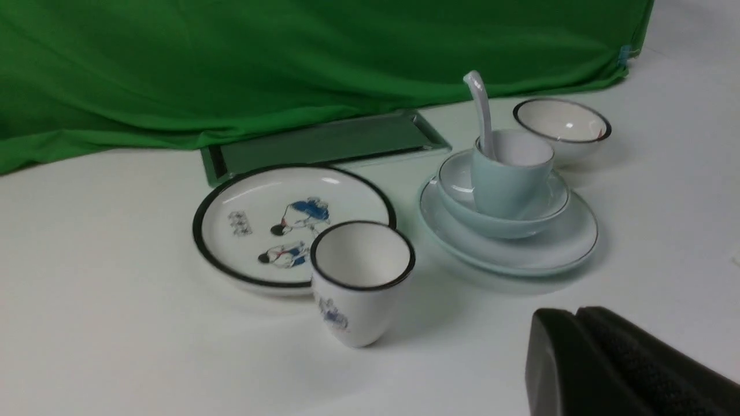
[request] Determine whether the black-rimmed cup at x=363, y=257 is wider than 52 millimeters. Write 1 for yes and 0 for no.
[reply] 1
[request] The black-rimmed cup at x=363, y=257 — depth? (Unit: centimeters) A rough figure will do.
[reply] Estimated at 41 centimeters.
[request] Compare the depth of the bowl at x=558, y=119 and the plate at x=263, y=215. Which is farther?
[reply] Farther: the bowl
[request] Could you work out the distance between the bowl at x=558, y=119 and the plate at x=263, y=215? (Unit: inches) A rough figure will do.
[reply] Straight line: 15 inches.
